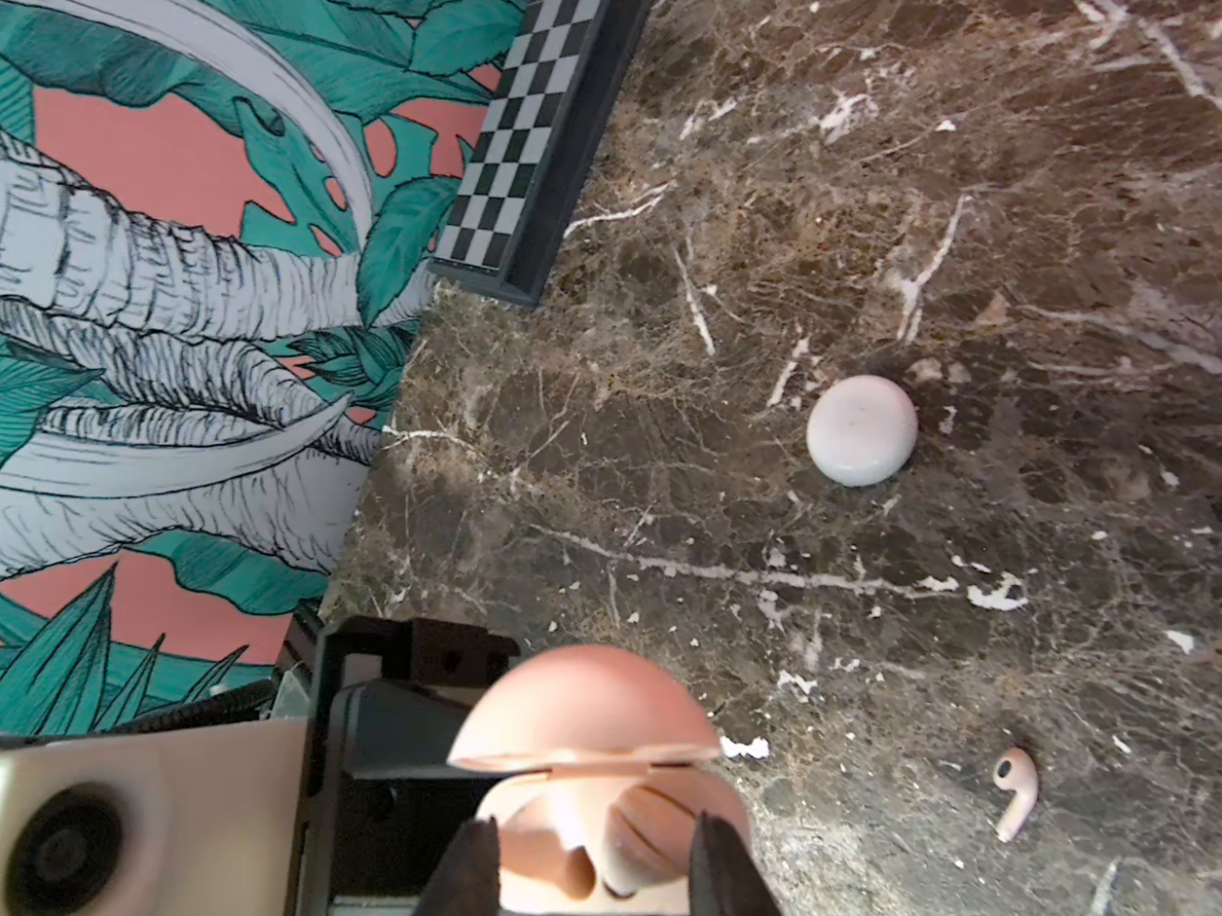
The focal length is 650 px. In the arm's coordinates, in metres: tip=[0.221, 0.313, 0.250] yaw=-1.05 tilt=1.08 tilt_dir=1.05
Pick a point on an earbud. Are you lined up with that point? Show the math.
Earbud: at (1014, 771)
Spot straight below the gripper: (649, 844)
Gap right in the picture ≈ 0.010 m
Gap up in the picture ≈ 0.010 m
Picture right, in the arm's axes = (cos(yaw), sin(yaw)) = (cos(-1.05), sin(-1.05)) = (0.498, -0.867)
Picture up, in the arm's axes = (-sin(yaw), cos(yaw)) = (0.867, 0.498)
Move = gap right × picture right + gap up × picture up = 0.010 × (0.498, -0.867) + 0.010 × (0.867, 0.498) = (0.014, -0.004) m
Target = tip + move = (0.221, 0.313) + (0.014, -0.004) = (0.235, 0.309) m
Distance to move = √(0.014² + (-0.004)²) = 0.015 m
Lined up (within 0.02 m)? 0.015 < 0.02, so yes
